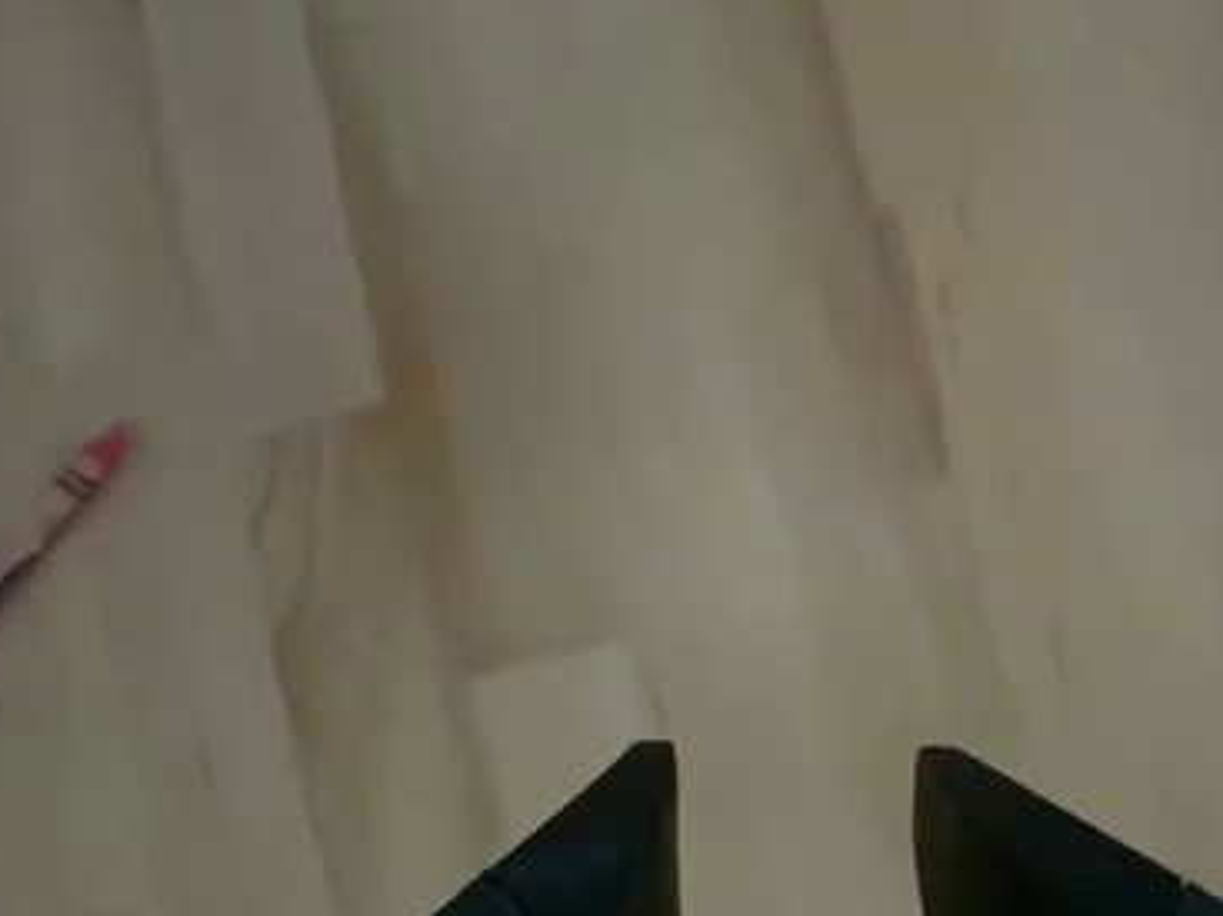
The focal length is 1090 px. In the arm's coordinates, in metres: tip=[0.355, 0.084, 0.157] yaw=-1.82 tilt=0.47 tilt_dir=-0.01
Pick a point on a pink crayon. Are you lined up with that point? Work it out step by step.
Pink crayon: pixel (84, 474)
Where the gripper would land: (825, 735)
Error right in the picture: about -0.201 m
Error up in the picture: about 0.069 m
Picture right, in the arm's axes = (cos(yaw), sin(yaw)) = (cos(-1.82), sin(-1.82)) = (-0.247, -0.969)
Picture up, in the arm's axes = (-sin(yaw), cos(yaw)) = (0.969, -0.247)
Move = error right * picture right + error up * picture up = -0.201 * (-0.247, -0.969) + 0.069 * (0.969, -0.247) = (0.117, 0.178) m
New position = tip + move = (0.355, 0.084) + (0.117, 0.178) = (0.472, 0.262) m
Length of the move = sqrt(0.117^2 + 0.178^2) = 0.213 m
Lined up (within 0.02 m)? 0.213 >= 0.02, so no
